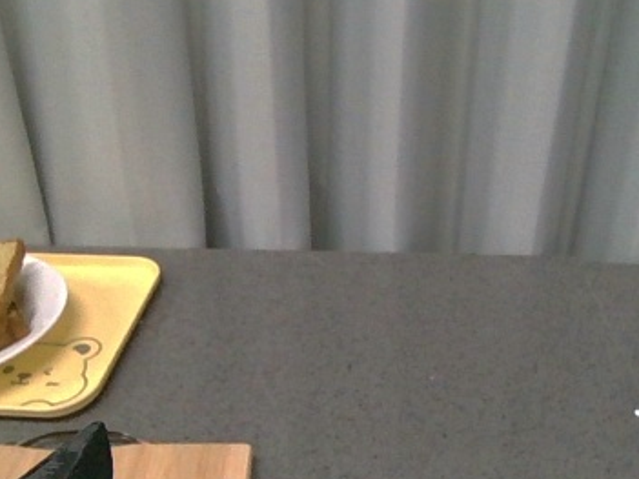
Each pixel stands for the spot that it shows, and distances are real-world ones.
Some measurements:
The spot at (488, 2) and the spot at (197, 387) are 42.9 cm apart.
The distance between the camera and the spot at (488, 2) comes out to 67.1 cm.
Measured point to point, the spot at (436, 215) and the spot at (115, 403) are 39.1 cm apart.
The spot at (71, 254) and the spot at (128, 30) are 23.6 cm apart.
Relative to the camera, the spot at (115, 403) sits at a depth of 54.6 cm.
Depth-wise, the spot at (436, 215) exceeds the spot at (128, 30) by 12.1 cm.
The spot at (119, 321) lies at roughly 64.0 cm from the camera.
